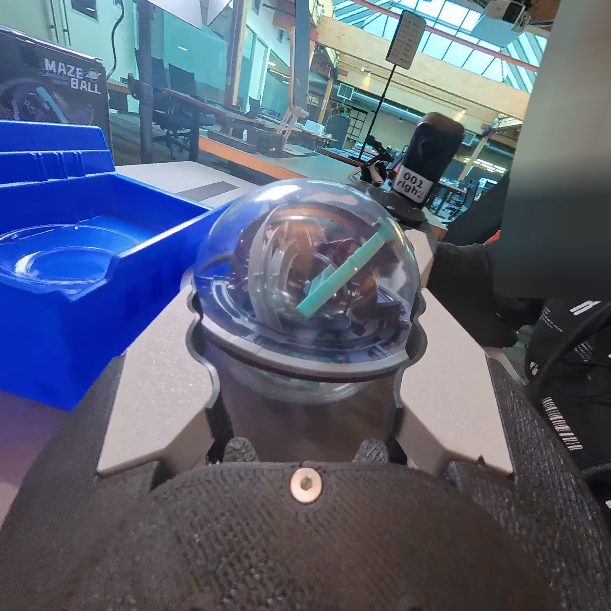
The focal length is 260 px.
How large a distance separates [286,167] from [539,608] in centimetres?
83.9

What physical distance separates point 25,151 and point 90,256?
0.109 metres

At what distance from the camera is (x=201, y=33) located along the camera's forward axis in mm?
4503

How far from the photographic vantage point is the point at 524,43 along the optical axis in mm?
4508

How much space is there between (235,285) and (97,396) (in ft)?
0.234

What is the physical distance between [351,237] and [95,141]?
0.371m

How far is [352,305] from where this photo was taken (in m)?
0.129

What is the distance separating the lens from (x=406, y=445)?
0.070m

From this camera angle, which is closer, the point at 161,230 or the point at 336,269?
the point at 336,269

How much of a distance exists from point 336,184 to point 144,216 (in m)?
0.335

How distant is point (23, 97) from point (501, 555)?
0.470m

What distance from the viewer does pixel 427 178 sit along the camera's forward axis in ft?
0.907

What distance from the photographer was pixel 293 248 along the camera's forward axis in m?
0.131

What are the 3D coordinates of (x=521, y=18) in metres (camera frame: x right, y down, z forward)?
(2.601, -3.461, 3.111)

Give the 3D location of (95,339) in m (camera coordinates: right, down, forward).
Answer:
(-0.109, 0.017, 0.138)

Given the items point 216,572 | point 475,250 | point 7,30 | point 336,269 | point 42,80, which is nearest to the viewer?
point 216,572

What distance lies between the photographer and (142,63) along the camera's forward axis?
0.566 metres

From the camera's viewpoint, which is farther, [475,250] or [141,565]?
[475,250]

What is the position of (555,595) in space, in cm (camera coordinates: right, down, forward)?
(3.9, 4.5, 4.0)

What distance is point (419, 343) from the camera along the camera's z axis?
9.6 centimetres

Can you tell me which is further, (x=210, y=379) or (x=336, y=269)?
(x=336, y=269)

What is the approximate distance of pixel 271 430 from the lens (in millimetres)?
187

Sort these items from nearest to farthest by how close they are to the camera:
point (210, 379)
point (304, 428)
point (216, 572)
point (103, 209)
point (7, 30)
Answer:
1. point (216, 572)
2. point (210, 379)
3. point (304, 428)
4. point (7, 30)
5. point (103, 209)
